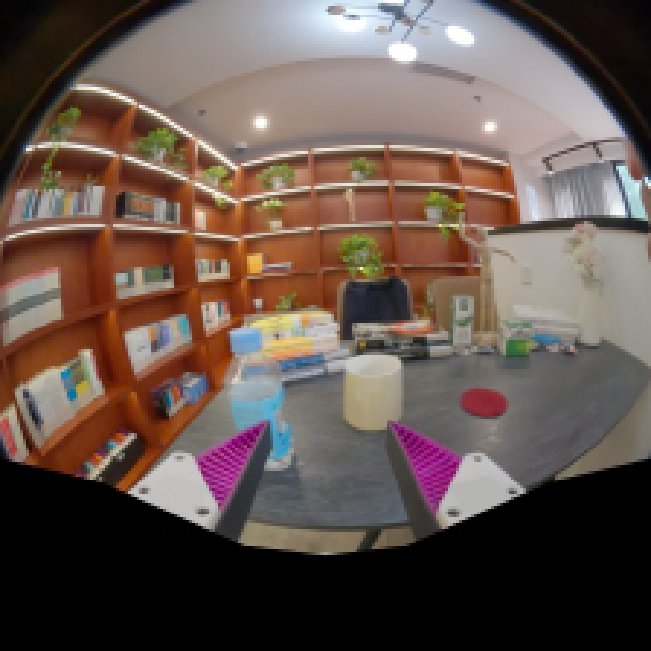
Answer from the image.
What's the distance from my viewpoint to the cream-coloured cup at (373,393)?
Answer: around 31.4 centimeters
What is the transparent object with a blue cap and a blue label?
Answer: A plastic bottle
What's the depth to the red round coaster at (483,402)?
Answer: around 34.1 centimeters
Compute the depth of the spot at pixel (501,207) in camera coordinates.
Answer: around 221.9 centimeters
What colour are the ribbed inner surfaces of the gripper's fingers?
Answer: The ribbed inner surfaces of the gripper's fingers are magenta.
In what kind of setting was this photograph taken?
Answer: The photograph was taken in an indoor room with a table and shelves of books and plants along the walls.
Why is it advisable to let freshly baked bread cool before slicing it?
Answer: Cooling allows the crumb to set, so that the bread slices cleanly rather than becoming gummy.
